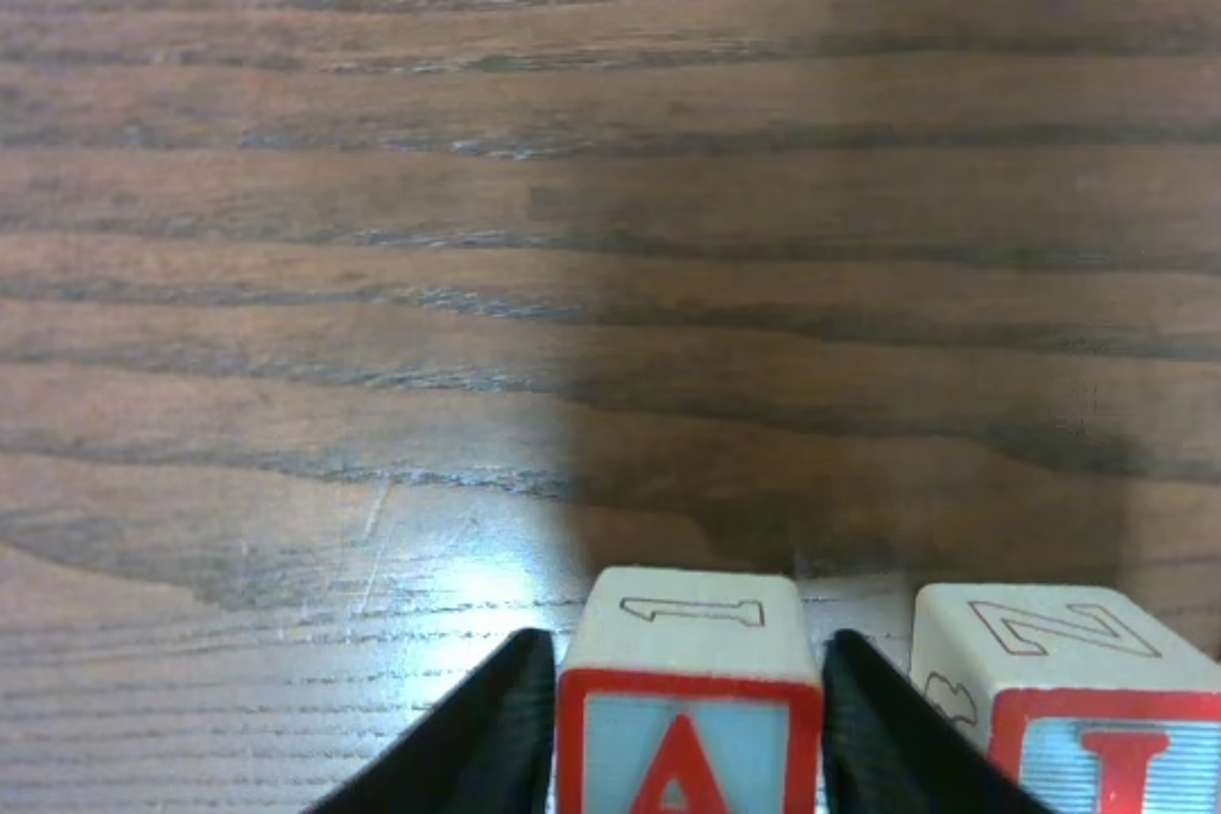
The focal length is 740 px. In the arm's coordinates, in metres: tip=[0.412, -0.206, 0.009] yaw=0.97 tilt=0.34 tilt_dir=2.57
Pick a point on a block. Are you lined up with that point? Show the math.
Block: at (688, 690)
Spot straight below the gripper: (674, 668)
Gap right in the image ≈ 0.002 m
Gap up in the image ≈ 0.005 m, after correcting for the viewing angle (in raw pixels, the point is below the landing spot)
Image right, in the arm's axes = (cos(yaw), sin(yaw)) = (cos(0.97), sin(0.97)) = (0.565, 0.825)
Image up, in the arm's axes = (-sin(yaw), cos(yaw)) = (-0.825, 0.565)
Move = gap right × image right + gap up × image up = 0.002 × (0.565, 0.825) + 0.005 × (-0.825, 0.565) = (-0.003, 0.004) m
Target = tip + move = (0.412, -0.206) + (-0.003, 0.004) = (0.409, -0.202) m
Length of the move = √((-0.003)² + 0.004²) = 0.005 m
Lined up (within 0.02 m)? 0.005 < 0.02, so yes
